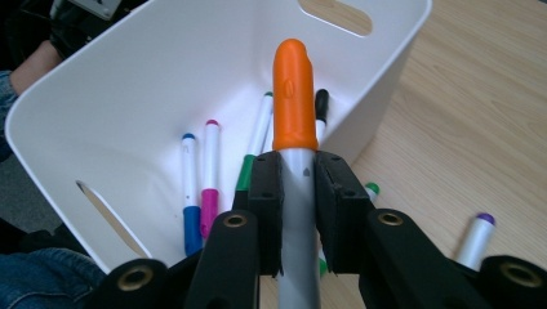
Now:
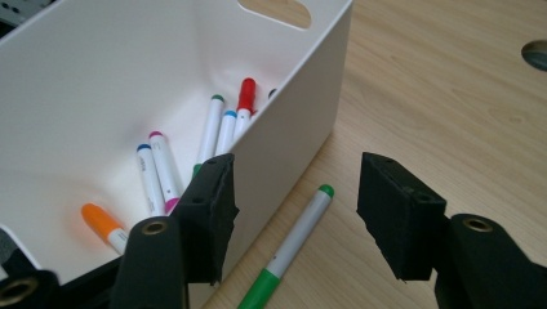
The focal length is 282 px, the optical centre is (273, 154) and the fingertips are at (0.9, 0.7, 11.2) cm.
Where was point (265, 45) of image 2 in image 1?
[320, 47]
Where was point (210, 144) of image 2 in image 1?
[261, 136]
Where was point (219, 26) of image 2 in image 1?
[278, 27]
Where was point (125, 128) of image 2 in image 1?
[180, 116]
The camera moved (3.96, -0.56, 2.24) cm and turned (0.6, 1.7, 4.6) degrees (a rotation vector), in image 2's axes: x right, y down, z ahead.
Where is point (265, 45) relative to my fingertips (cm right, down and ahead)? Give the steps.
Match in image 1: (320, 47)
Lens distortion: small
Without the rotation = (320, 47) rotated by (-0.6, -1.7, -4.6) degrees = (303, 48)
Disparity in x = 303 − 265 = 38 px
Pixels from centre = 303 − 273 = 30 px
Depth = (focal length × move right − pixels from centre × move ahead) ÷ disparity = (282 × 3.96 − 30 × 2.24) ÷ 38 = (1116.72 − 67.2) ÷ 38 = 1049.52 ÷ 38 = 27.6 cm
Right of the camera = (x − centre x) × depth ÷ focal length = (265 − 273) × 27.6 ÷ 282 = -0.8 cm
Down from the camera = (y − centre y) × depth ÷ focal length = (45 − 154) × 27.6 ÷ 282 = -10.7 cm
From the fingertips = (right, down, depth) − fingertips = (-0.8, -10.7, 27.6) − (0.9, 0.7, 11.2) = (-1.7, -11.4, 16.4) cm
Between the fingers? no
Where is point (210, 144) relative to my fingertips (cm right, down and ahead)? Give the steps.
Match in image 1: (261, 136)
Lens distortion: small
Without the rotation = (261, 136) rotated by (-0.6, -1.7, -4.6) degrees = (251, 140)
Disparity in x = 251 − 210 = 41 px
Pixels from centre = 251 − 273 = -22 px
Depth = (focal length × move right − pixels from centre × move ahead) ÷ disparity = (282 × 3.96 − (-22) × 2.24) ÷ 41 = (1116.72 − (-49.28)) ÷ 41 = 1166 ÷ 41 = 28.4 cm
Right of the camera = (x − centre x) × depth ÷ focal length = (210 − 273) × 28.4 ÷ 282 = -6.3 cm
Down from the camera = (y − centre y) × depth ÷ focal length = (144 − 154) × 28.4 ÷ 282 = -1.0 cm
From the fingertips = (right, down, depth) − fingertips = (-6.3, -1.0, 28.4) − (0.9, 0.7, 11.2) = (-7.2, -1.7, 17.2) cm
Between the fingers? no
